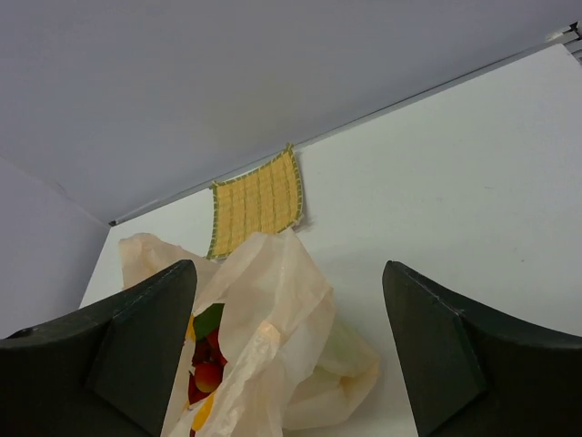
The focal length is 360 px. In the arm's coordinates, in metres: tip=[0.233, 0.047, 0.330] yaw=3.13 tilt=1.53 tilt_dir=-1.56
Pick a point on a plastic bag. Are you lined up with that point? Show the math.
Plastic bag: at (300, 370)
Going straight down, the gripper lands at: (448, 407)
Offset right in the picture ~ -0.059 m
Offset up in the picture ~ -0.006 m (as if seen from straight overhead; perspective puts the point's pixel above the landing spot)
Picture right, in the arm's axes = (cos(yaw), sin(yaw)) = (cos(3.13), sin(3.13)) = (-1.000, 0.012)
Picture up, in the arm's axes = (-sin(yaw), cos(yaw)) = (-0.012, -1.000)
Move = offset right * picture right + offset up * picture up = -0.059 * (-1.000, 0.012) + (-0.006) * (-0.012, -1.000) = (0.059, 0.005) m
Target = tip + move = (0.233, 0.047) + (0.059, 0.005) = (0.292, 0.052) m
Length of the move = sqrt(0.059**2 + 0.005**2) = 0.059 m
Lined up (within 0.02 m)? 0.059 >= 0.02, so no
